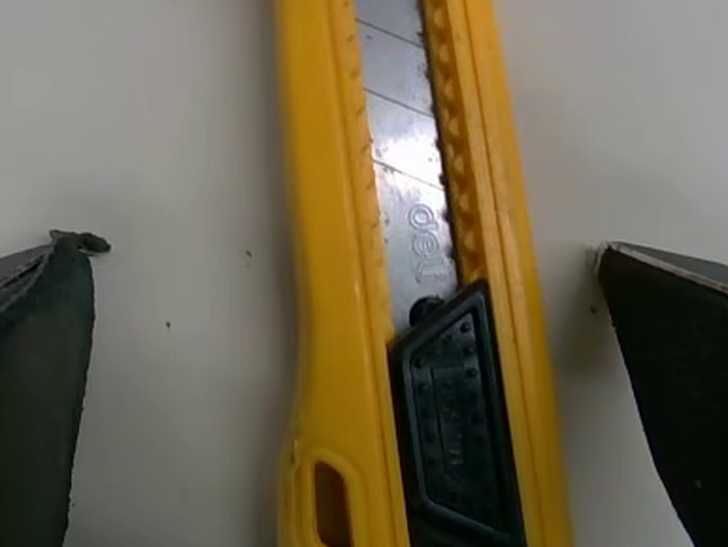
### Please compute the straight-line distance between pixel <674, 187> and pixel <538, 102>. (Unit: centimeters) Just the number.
2.3

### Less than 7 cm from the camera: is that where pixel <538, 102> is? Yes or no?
No.

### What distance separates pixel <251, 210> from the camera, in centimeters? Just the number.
9.9

